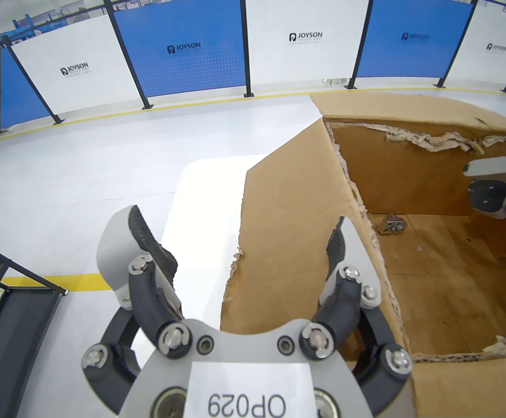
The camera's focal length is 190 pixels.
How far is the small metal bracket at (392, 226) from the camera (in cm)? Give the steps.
Physical size: about 3.3 cm
Edge pixels: (383, 218), (399, 233)
Apparent size = sqrt((399 - 383)^2 + (233 - 218)^2) = 22 px
Depth = focal length * physical size / apparent size = 190 * 3.3 / 22 = 28.5 cm
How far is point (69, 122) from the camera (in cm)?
253.3
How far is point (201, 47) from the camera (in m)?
2.19
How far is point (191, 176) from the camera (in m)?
0.42
